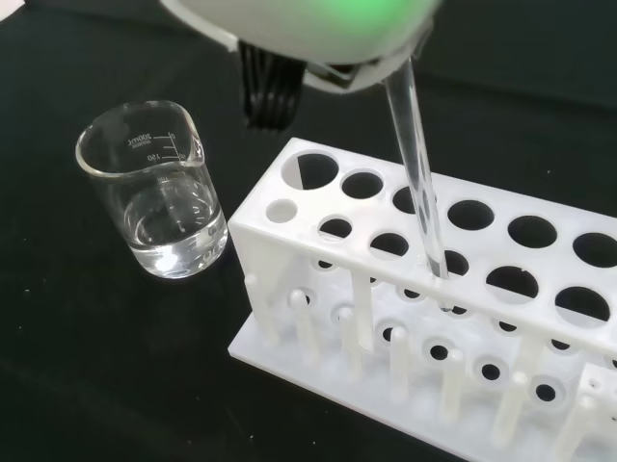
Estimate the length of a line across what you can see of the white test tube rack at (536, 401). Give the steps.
Real span: about 13.3 cm
Edge pixels: (400, 431), (462, 181)
Span in pixels = sqrt((462 - 400)^2 + (431 - 181)^2) = 258 px
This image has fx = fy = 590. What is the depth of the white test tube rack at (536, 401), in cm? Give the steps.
Depth = focal length * real span / span in pixels = 590 * 13.3 / 258 = 30.4 cm
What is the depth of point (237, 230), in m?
0.301
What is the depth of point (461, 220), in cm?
39.4
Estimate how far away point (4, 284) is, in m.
0.408
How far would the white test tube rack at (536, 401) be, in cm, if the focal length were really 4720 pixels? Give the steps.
Depth = focal length * real span / span in pixels = 4720 * 13.3 / 258 = 243.3 cm
